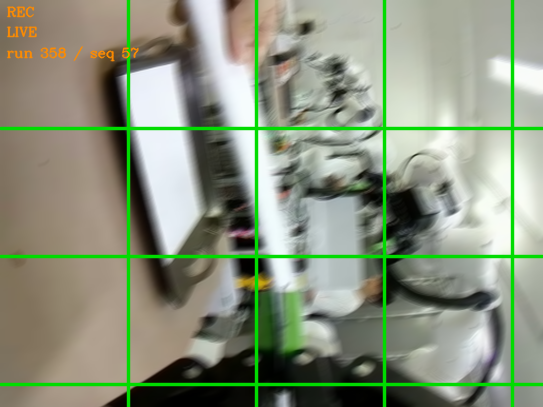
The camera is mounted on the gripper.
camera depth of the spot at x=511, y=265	2869 mm
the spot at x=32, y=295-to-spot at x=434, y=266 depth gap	406 mm
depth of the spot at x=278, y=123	2203 mm
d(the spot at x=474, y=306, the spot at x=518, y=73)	2722 mm
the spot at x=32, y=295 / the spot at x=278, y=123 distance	1999 mm
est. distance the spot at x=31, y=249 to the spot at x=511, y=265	3507 mm
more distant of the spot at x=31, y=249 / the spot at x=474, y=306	the spot at x=474, y=306
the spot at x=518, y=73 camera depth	2470 mm
